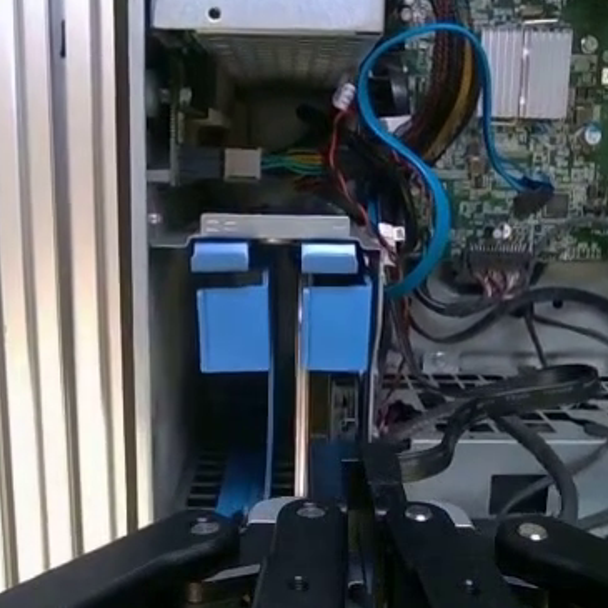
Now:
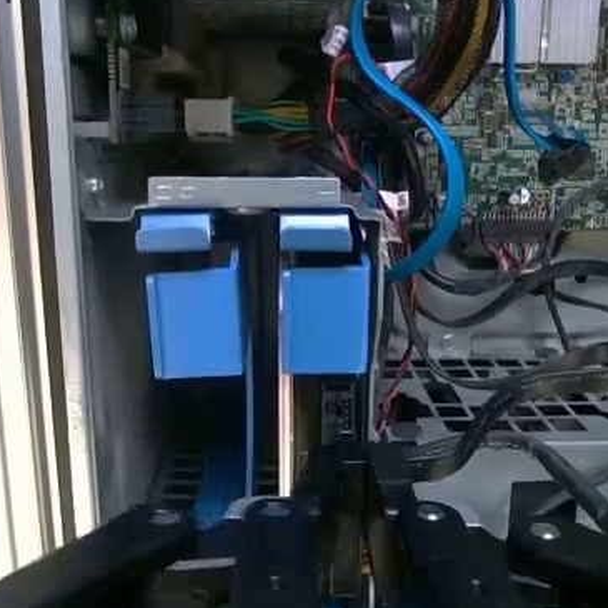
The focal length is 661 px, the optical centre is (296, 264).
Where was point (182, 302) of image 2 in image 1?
[224, 312]
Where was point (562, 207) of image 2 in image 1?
[539, 241]
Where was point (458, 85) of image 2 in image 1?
[448, 138]
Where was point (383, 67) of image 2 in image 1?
[385, 121]
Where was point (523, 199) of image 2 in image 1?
[506, 233]
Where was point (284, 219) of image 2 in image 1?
[304, 247]
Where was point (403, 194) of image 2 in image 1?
[401, 228]
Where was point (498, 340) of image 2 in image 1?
[484, 358]
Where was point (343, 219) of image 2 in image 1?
[351, 248]
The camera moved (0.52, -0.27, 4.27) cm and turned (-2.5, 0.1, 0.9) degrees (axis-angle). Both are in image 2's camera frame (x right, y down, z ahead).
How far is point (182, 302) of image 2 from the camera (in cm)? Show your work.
In image 1: (224, 312)
Lens distortion: small
Without the rotation = (224, 312) rotated by (2.5, -0.1, -0.9) degrees = (224, 284)
Shift in x = 224 - 182 = 42 px
Pixels from centre = 224 - 296 = -72 px
Depth = (focal length · move right - pixels from centre · move ahead) / shift = (661 · 0.52 - (-72) · 4.27) / 42 = (343.72 - (-307.44)) / 42 = 651.16 / 42 = 15.5 cm
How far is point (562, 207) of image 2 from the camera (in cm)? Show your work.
In image 1: (539, 241)
Lens distortion: small
Without the rotation = (539, 241) rotated by (2.5, -0.1, -0.9) degrees = (538, 208)
Shift in x = 538 - 562 = -24 px
Pixels from centre = 538 - 296 = 242 px
Depth = (focal length · move right - pixels from centre · move ahead) / shift = (661 · 0.52 - 242 · 4.27) / (-24) = (343.72 - 1033.34) / (-24) = -689.62 / (-24) = 28.7 cm
